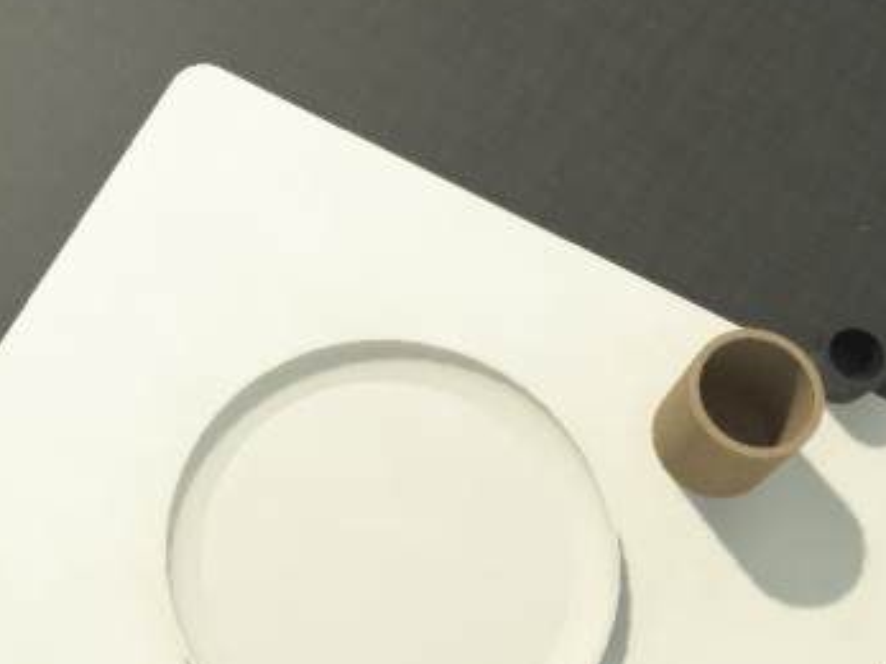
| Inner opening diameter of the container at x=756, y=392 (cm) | 5 |
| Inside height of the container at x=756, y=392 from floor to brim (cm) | 6 |
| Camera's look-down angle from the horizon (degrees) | 66 |
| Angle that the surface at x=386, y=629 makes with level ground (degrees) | 0 |
